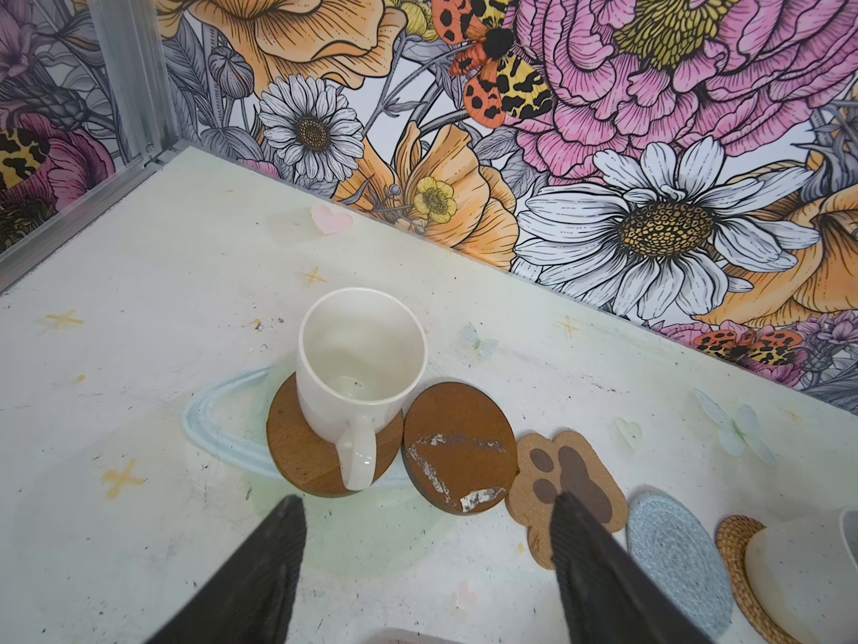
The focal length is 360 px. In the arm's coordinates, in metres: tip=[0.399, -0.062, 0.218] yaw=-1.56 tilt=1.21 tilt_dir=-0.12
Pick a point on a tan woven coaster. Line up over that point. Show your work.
Tan woven coaster: pixel (736, 563)
Where the gripper would land: (326, 602)
Error right in the picture ≈ 0.384 m
Error up in the picture ≈ 0.033 m
Picture right, in the arm's axes = (cos(yaw), sin(yaw)) = (cos(-1.56), sin(-1.56)) = (0.011, -1.000)
Picture up, in the arm's axes = (-sin(yaw), cos(yaw)) = (1.000, 0.011)
Move = error right × picture right + error up × picture up = 0.384 × (0.011, -1.000) + 0.033 × (1.000, 0.011) = (0.037, -0.384) m
Target = tip + move = (0.399, -0.062) + (0.037, -0.384) = (0.436, -0.446) m
Length of the move = √(0.037² + (-0.384)²) = 0.386 m
Lined up already (within 0.02 m)? 0.386 ≥ 0.02, so no
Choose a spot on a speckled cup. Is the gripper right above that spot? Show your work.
Speckled cup: pixel (842, 580)
Where the gripper would land: (326, 602)
Error right in the picture ≈ 0.375 m
Error up in the picture ≈ 0.011 m
Picture right, in the arm's axes = (cos(yaw), sin(yaw)) = (cos(-1.56), sin(-1.56)) = (0.011, -1.000)
Picture up, in the arm's axes = (-sin(yaw), cos(yaw)) = (1.000, 0.011)
Move = error right × picture right + error up × picture up = 0.375 × (0.011, -1.000) + 0.011 × (1.000, 0.011) = (0.015, -0.375) m
Target = tip + move = (0.399, -0.062) + (0.015, -0.375) = (0.414, -0.437) m
Length of the move = √(0.015² + (-0.375)²) = 0.375 m
Lined up (within 0.02 m)? 0.375 ≥ 0.02, so no
